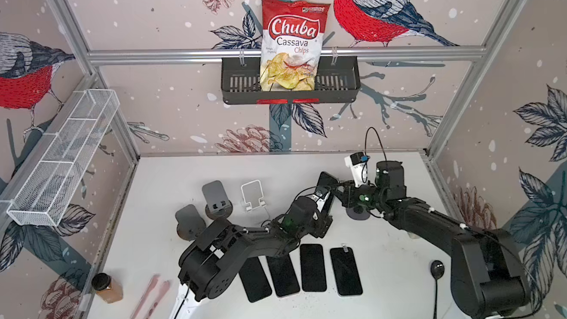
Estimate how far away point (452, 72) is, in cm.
101.4
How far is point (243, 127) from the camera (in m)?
1.19
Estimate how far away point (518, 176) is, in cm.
83.3
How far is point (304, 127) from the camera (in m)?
1.21
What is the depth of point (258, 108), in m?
1.13
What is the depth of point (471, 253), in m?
0.49
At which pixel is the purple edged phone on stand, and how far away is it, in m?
(285, 281), 0.902 m
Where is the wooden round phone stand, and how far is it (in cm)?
(218, 205), 101.1 cm
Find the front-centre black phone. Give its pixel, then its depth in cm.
(344, 263), 94.3 cm
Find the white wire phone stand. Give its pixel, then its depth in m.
(252, 192), 0.997 m
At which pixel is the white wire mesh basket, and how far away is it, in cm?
(41, 196), 71.5 cm
